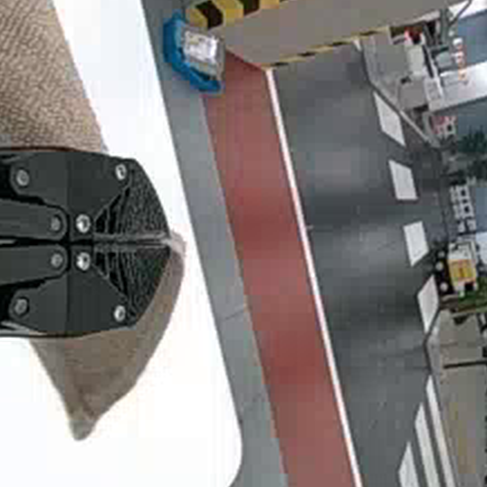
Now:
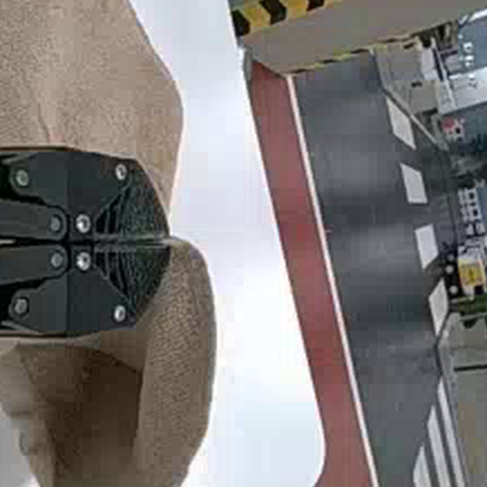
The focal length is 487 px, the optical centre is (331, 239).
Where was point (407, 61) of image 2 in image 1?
[396, 57]
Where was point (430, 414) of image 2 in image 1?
[417, 412]
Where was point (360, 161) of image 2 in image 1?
[346, 158]
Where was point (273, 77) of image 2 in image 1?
[251, 70]
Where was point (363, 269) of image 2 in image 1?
[346, 267]
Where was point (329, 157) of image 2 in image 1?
[311, 153]
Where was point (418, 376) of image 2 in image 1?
[406, 374]
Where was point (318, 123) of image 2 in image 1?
[300, 119]
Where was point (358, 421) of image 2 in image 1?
[340, 420]
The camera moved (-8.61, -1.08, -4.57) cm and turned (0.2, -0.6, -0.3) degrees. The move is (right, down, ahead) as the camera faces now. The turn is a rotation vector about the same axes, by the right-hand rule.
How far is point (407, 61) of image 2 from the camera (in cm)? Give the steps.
Match in image 1: (396, 57)
Lens distortion: small
Without the rotation = (396, 57) rotated by (-0.2, 0.6, 0.3) degrees = (402, 59)
Shift in x = 402 - 407 = -5 px, too small to triangulate
Estimated depth ≈ 703.8 cm
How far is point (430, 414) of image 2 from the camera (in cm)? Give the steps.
Match in image 1: (417, 412)
Lens distortion: small
Without the rotation = (417, 412) rotated by (-0.2, 0.6, 0.3) degrees = (421, 415)
Shift in x = 421 - 430 = -9 px, too small to triangulate
Estimated depth ≈ 525.4 cm
